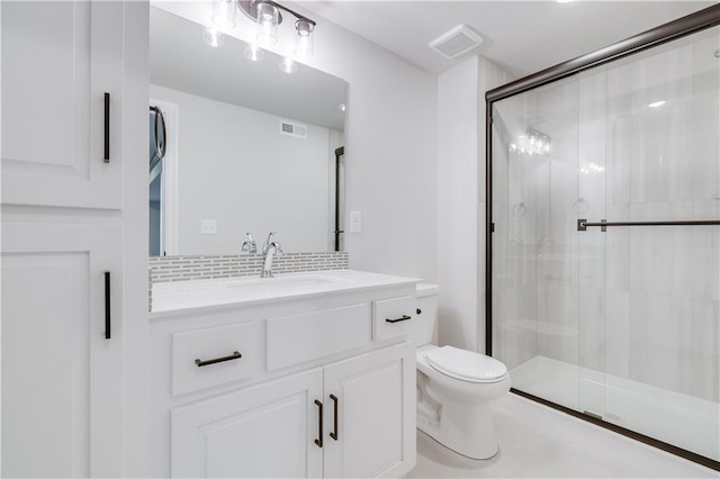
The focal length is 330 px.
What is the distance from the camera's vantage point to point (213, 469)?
0.90m

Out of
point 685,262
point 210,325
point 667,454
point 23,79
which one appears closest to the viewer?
point 23,79

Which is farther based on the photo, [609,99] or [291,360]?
[609,99]

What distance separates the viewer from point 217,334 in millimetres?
895

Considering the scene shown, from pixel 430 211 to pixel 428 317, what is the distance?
0.82m

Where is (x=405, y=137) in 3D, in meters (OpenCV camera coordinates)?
(0.32, -0.71, 2.28)

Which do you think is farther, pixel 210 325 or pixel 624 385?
pixel 624 385

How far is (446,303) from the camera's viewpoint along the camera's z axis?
2.46 metres

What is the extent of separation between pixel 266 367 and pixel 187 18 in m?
1.47

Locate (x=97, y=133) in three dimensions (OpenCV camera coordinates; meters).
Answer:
(-0.58, -0.23, 0.72)

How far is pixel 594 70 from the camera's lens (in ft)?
6.59

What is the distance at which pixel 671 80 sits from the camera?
207 centimetres

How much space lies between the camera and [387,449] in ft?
4.28

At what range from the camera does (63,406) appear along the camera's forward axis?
698 millimetres

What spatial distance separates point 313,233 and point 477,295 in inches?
48.7

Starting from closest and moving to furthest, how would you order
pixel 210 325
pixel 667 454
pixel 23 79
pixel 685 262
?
pixel 23 79, pixel 210 325, pixel 667 454, pixel 685 262

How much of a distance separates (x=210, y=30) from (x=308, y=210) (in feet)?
3.06

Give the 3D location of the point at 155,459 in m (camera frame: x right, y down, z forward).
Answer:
(-0.51, 0.55, 0.82)

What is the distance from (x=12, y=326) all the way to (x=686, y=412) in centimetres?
306

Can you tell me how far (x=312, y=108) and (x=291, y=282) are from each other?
3.23ft

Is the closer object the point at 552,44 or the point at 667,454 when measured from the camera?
the point at 667,454

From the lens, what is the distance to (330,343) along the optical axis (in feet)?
3.70

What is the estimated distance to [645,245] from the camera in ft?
7.23
